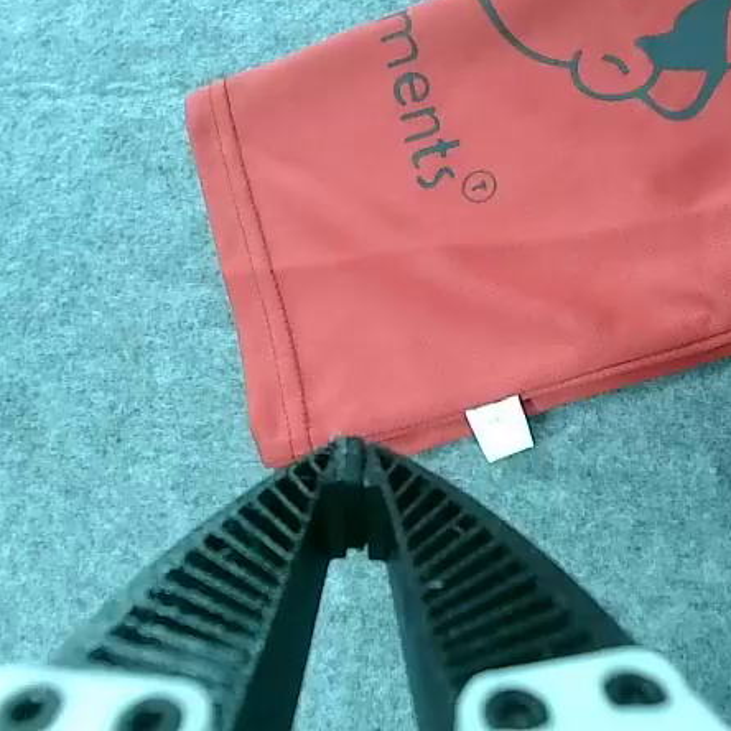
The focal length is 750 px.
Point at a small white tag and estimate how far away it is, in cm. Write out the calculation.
Position in the image: (499, 427)
Endpoints: (492, 404), (508, 454)
Apparent span = √((508 - 492)² + (454 - 404)²) = 52 px
Real span ≈ 1.6 cm
Depth = focal length × real span / apparent span = 750 × 1.6 / 52 = 23.1 cm
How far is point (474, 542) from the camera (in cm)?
10.1
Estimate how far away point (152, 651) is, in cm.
8.2
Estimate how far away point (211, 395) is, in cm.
26.3
